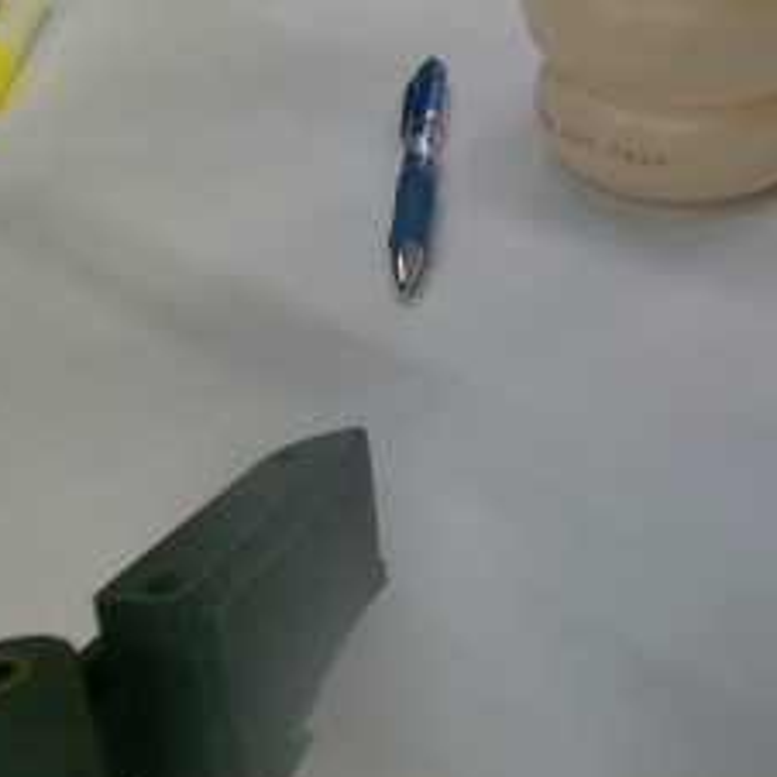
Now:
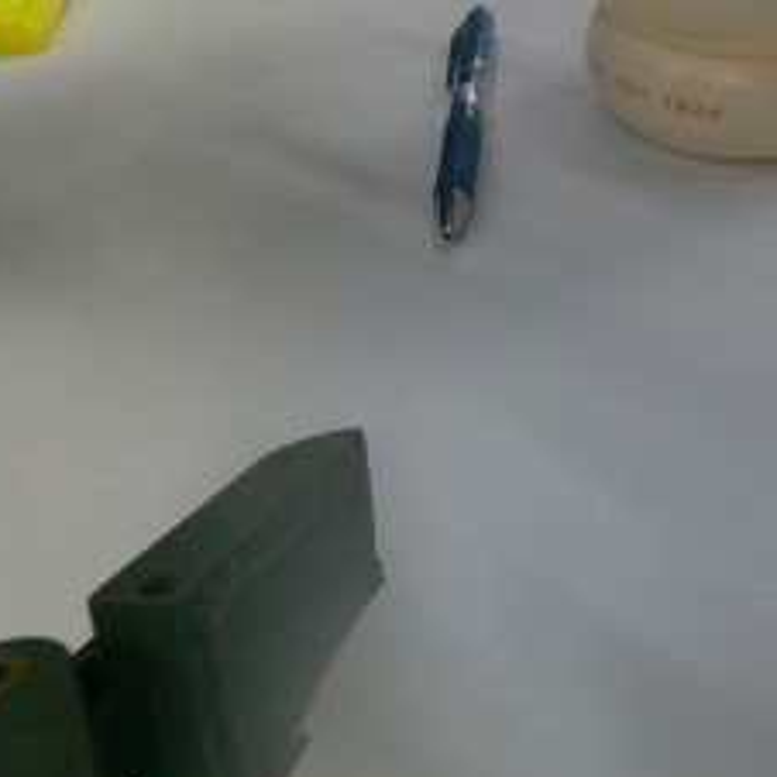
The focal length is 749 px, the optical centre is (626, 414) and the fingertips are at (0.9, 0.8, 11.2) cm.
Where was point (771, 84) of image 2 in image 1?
[713, 132]
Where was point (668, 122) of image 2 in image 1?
[616, 170]
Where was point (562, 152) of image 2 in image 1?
[515, 200]
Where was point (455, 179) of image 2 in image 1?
[408, 231]
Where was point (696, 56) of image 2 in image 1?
[640, 108]
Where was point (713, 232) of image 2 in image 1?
[663, 273]
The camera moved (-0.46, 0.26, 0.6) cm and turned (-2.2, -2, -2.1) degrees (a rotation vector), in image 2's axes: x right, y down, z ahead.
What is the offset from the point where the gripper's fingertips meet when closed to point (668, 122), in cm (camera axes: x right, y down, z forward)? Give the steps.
Same point in image 1: (616, 170)
Lens distortion: small
Without the rotation = (616, 170) rotated by (2.2, 2, 2.1) degrees = (652, 138)
Parallax in x = 652 - 668 = -16 px
Pixels from centre = 652 - 626 = 26 px
Depth = (focal length * move right - pixels from centre * move ahead) / parallax = (749 * (-0.46) - 26 * 0.6) / (-16) = (-344.54 - 15.6) / (-16) = -360.14 / (-16) = 22.5 cm
Right of the camera = (x - centre x) * depth / focal length = (668 - 626) * 22.5 / 749 = 1.3 cm
Down from the camera = (y - centre y) * depth / focal length = (122 - 414) * 22.5 / 749 = -8.8 cm
Offset = (right, down, depth) - fingertips = (1.3, -8.8, 22.5) - (0.9, 0.8, 11.2) = (0.4, -9.6, 11.3) cm
Would the fingertips close on that exact spot? no
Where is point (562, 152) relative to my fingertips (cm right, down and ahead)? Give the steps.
Same point in image 1: (515, 200)
Lens distortion: small
Without the rotation = (515, 200) rotated by (2.2, 2, 2.1) degrees = (549, 166)
Parallax in y = 166 - 152 = 14 px
Pixels from centre = 166 - 414 = -248 px
Depth = (focal length * move down - pixels from centre * move ahead) / parallax = (749 * 0.26 - (-248) * 0.6) / 14 = (194.74 - (-148.8)) / 14 = 343.54 / 14 = 24.5 cm
Right of the camera = (x - centre x) * depth / focal length = (562 - 626) * 24.5 / 749 = -2.1 cm
Down from the camera = (y - centre y) * depth / focal length = (152 - 414) * 24.5 / 749 = -8.6 cm
Offset = (right, down, depth) - fingertips = (-2.1, -8.6, 24.5) - (0.9, 0.8, 11.2) = (-3.0, -9.4, 13.3) cm
Would the fingertips close on that exact spot? no
